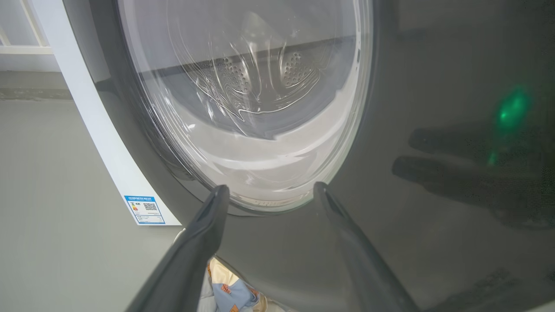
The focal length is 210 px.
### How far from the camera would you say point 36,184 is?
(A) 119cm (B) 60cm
B

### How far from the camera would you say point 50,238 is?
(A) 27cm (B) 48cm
B

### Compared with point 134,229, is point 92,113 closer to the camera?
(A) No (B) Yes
B

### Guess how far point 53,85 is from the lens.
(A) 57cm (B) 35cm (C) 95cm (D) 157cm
C

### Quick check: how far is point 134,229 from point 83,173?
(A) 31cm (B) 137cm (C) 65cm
A

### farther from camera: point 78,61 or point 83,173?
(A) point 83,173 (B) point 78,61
A

